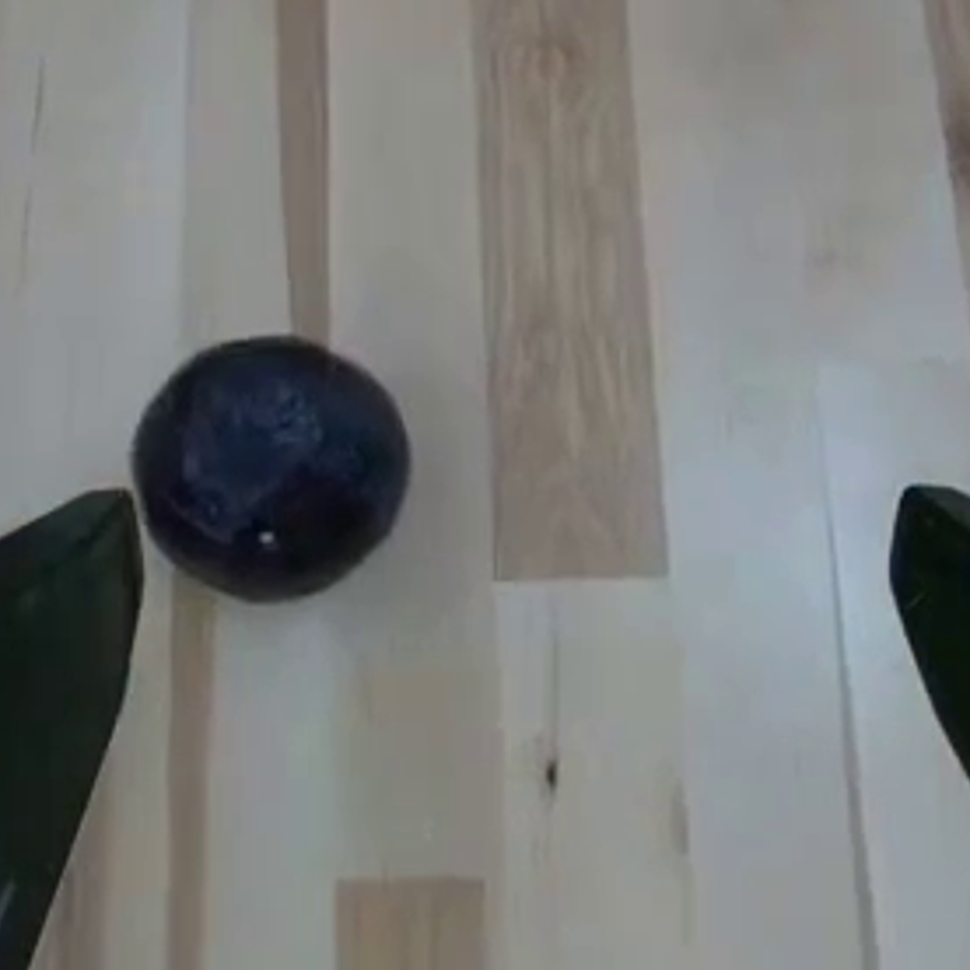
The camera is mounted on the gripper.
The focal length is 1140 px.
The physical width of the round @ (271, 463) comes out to seven centimetres.
